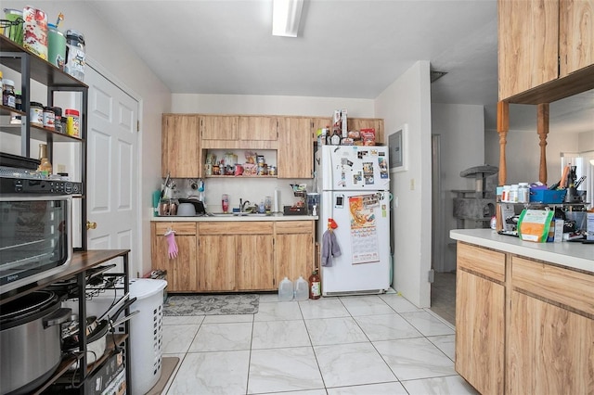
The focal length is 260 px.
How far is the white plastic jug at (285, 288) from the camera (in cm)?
297.1
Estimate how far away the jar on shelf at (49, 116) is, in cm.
115.9
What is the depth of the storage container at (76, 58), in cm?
125.9
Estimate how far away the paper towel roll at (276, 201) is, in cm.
364.1
